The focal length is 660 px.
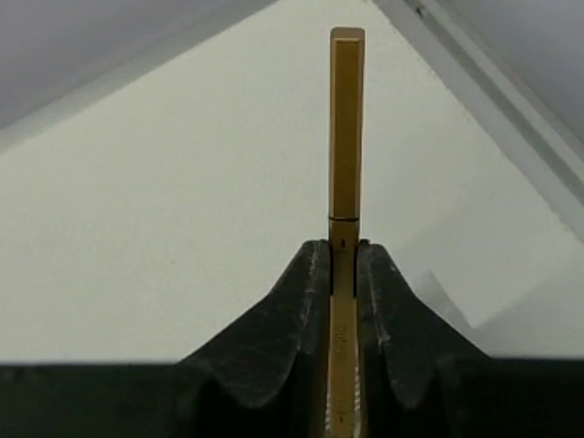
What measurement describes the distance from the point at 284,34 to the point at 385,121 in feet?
0.335

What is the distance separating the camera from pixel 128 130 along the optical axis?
1.427 ft

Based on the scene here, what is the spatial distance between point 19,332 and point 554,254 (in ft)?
0.998

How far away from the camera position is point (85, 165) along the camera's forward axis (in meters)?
0.430

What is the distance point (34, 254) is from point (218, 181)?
4.72 inches

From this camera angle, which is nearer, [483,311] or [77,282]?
[483,311]

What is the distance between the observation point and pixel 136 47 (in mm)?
471

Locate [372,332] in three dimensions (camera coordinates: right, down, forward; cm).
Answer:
(1.2, 1.6, 9.5)

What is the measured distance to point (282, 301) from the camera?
107 mm

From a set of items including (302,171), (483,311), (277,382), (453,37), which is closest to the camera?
(277,382)

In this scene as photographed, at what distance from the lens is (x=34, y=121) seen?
18.20 inches

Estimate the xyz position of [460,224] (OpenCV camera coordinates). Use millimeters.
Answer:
(95, 3, 362)

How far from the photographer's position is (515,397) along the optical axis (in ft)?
0.114

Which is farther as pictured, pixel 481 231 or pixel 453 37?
pixel 453 37

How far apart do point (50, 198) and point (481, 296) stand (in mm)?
271

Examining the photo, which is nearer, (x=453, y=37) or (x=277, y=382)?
(x=277, y=382)

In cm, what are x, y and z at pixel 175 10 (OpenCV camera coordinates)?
(-8.3, -14.9, 46.3)

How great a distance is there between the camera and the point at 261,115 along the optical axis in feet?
1.373

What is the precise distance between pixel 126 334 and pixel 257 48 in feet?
0.663

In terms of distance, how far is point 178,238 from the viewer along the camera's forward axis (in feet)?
1.297

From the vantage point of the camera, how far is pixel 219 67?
0.442 metres

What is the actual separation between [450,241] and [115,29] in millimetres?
271

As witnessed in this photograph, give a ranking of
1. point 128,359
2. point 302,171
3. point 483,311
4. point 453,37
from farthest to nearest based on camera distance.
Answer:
point 453,37 → point 302,171 → point 128,359 → point 483,311
